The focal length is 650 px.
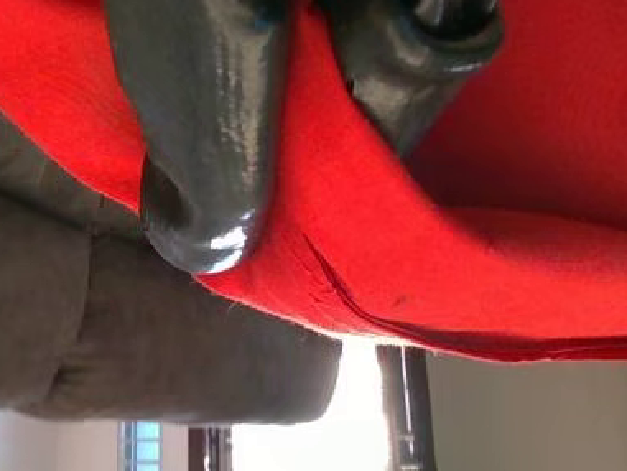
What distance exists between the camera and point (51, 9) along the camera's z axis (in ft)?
0.27

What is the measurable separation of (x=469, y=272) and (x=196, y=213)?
1.34 inches

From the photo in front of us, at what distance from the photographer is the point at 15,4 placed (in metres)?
0.08

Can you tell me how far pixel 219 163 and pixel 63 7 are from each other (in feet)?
0.12

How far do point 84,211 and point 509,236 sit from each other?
760mm

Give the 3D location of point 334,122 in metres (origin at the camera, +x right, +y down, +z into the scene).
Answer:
(0.002, -0.010, 0.061)

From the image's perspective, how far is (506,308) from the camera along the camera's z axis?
0.298 feet

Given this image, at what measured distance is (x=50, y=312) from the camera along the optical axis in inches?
28.83

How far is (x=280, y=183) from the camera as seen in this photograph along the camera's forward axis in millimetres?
69

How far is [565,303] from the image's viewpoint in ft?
0.31

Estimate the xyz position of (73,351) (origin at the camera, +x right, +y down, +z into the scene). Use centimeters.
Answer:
(-30.1, 14.6, 78.6)

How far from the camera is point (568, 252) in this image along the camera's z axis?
8.8 centimetres

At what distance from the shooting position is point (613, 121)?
110 mm

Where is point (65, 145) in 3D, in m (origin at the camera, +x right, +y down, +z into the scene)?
(-0.038, -0.014, 0.096)

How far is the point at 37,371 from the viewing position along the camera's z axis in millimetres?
746
